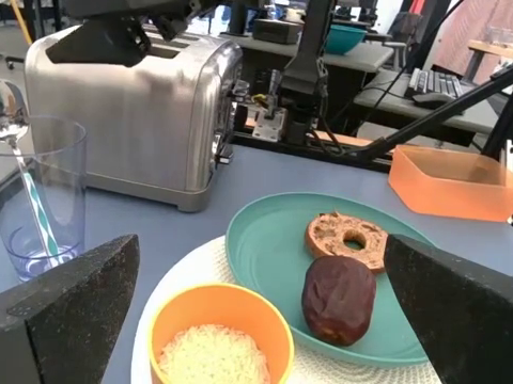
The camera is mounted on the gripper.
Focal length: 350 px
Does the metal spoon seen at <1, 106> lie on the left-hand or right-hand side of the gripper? left
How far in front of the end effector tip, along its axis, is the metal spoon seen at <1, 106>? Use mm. 181 millimeters
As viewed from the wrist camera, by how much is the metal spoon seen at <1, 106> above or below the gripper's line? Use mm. 29 millimeters up
